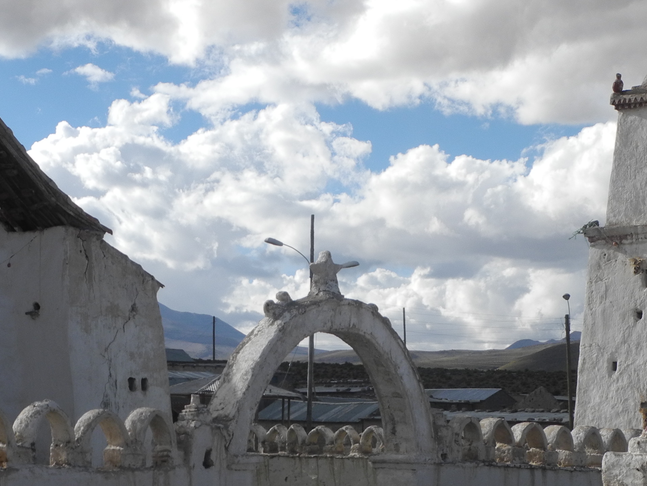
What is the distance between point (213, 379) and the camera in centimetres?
3529

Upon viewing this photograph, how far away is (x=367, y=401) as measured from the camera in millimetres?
42599

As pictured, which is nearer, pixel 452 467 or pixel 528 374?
pixel 452 467

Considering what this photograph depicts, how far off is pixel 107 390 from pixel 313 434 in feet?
28.4

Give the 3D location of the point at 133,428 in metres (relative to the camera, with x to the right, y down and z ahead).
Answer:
(-1.84, 1.80, 12.77)

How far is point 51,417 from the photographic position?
12.2 meters

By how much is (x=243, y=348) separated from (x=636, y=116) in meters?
13.9

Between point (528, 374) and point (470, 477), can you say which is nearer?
point (470, 477)

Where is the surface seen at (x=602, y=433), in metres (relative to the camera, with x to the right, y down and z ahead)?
(5.13, 3.49, 24.38)

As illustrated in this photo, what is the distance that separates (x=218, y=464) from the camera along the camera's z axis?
1351 centimetres

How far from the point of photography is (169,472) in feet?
42.7

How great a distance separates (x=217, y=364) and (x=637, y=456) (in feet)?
101

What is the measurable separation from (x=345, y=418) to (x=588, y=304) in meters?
15.3

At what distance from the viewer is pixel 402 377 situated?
15404 millimetres

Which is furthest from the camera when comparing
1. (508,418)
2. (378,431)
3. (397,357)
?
(508,418)

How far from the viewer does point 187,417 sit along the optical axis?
13.4 m

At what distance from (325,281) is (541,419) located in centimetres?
2951

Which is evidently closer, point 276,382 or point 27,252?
point 27,252

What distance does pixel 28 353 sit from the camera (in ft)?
51.0

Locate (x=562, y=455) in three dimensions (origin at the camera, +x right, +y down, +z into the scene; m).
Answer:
(3.30, 2.93, 18.33)

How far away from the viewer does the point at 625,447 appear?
1971 centimetres

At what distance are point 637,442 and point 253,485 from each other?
10.6 m

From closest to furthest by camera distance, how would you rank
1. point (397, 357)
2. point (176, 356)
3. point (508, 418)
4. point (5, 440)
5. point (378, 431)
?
point (5, 440) < point (397, 357) < point (378, 431) < point (508, 418) < point (176, 356)
